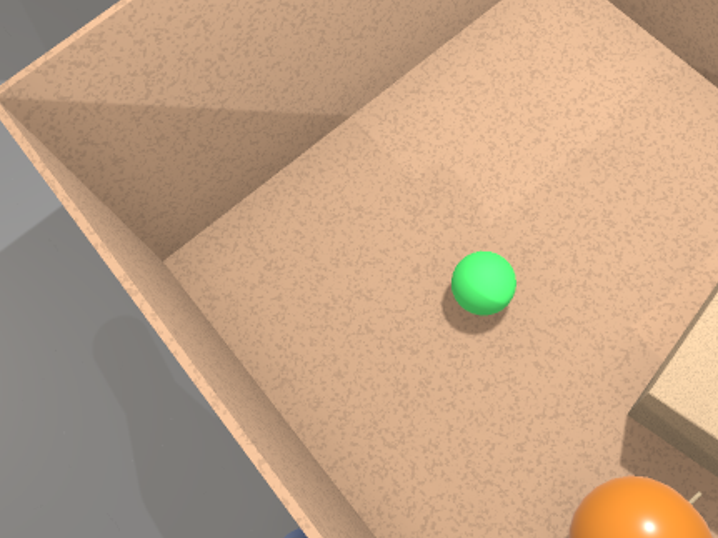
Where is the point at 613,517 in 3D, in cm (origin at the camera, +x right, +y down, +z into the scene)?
(13.5, 13.1, 41.1)

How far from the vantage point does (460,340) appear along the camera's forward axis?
1.736 ft

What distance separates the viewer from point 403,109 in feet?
1.97

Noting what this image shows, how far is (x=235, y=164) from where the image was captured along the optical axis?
1.806 feet

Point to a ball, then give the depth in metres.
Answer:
(483, 283), 0.498 metres

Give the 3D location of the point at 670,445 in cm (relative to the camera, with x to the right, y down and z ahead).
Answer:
(19.5, 11.1, 48.7)

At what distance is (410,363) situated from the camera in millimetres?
528

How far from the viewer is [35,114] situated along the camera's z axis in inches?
15.91

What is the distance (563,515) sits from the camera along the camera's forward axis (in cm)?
48.1

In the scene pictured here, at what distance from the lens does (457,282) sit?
0.51 metres

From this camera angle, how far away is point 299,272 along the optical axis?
56.3 cm
